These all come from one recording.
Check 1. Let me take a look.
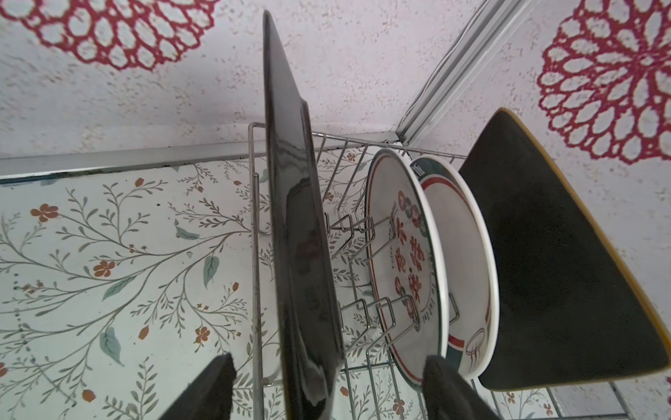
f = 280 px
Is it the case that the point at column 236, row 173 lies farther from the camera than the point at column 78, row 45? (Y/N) Y.
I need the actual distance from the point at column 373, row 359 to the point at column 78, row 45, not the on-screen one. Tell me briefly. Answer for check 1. Close to 402mm.
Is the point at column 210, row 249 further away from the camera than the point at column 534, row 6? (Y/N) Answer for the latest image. N.
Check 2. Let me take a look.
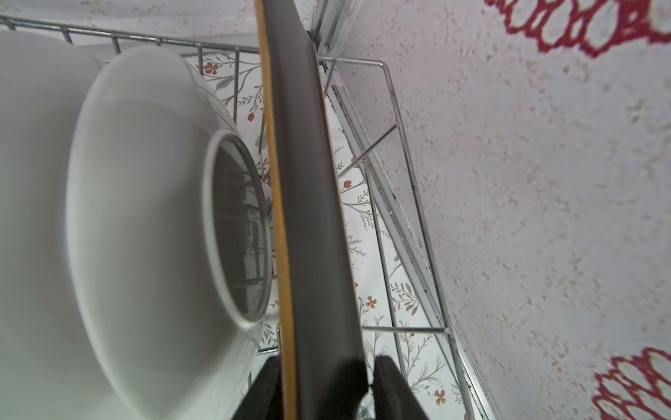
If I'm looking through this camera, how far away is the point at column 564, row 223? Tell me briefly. Estimated at 241mm.
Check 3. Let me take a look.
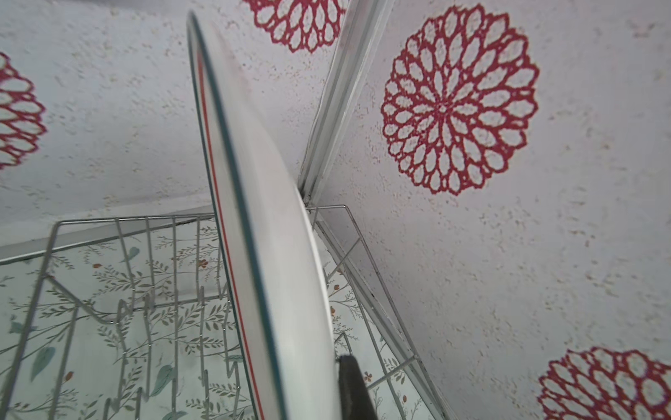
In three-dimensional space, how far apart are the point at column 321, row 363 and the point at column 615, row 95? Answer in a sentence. That's roughly 327mm.
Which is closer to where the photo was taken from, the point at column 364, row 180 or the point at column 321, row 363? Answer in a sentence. The point at column 321, row 363 is in front.
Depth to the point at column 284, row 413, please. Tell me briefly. 51mm or so.
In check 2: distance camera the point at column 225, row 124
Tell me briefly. About 171mm from the camera.
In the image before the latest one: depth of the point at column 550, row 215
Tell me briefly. Estimated at 249mm.
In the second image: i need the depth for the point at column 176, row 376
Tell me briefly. 110mm.
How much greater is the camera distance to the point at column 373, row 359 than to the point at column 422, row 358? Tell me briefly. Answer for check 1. by 69mm
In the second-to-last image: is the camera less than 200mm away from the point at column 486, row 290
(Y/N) N.
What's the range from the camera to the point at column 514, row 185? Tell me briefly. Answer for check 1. Approximately 251mm.
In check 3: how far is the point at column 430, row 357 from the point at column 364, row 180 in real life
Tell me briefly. About 296mm, straight-line.
